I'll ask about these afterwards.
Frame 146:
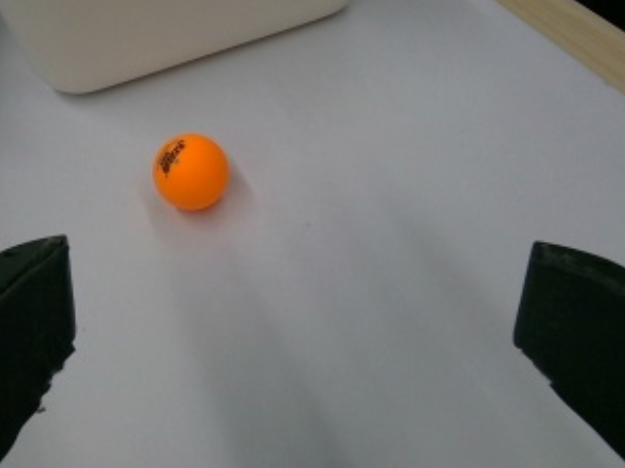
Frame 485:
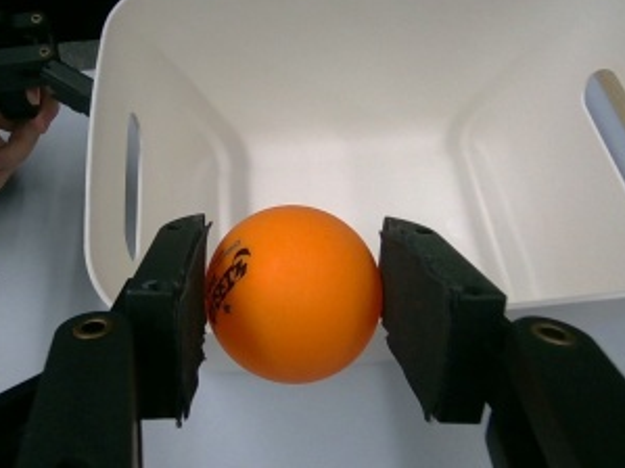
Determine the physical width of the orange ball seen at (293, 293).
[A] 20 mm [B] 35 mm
B
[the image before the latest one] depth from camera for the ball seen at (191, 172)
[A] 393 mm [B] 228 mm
B
